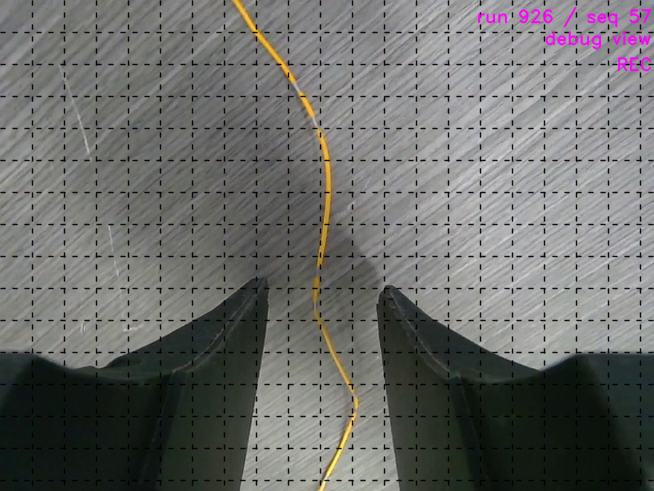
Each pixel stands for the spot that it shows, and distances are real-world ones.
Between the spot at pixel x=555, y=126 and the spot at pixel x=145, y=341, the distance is 178 mm.
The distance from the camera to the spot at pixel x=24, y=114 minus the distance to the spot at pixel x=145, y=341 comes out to -30 mm.
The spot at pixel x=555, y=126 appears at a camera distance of 145 mm.
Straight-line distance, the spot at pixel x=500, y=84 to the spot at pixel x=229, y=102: 94 mm.
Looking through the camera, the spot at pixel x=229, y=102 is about 135 mm away.
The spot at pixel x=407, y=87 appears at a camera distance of 137 mm.
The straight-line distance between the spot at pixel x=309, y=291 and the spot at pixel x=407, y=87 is 84 mm.
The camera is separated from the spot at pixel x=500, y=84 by 139 mm.
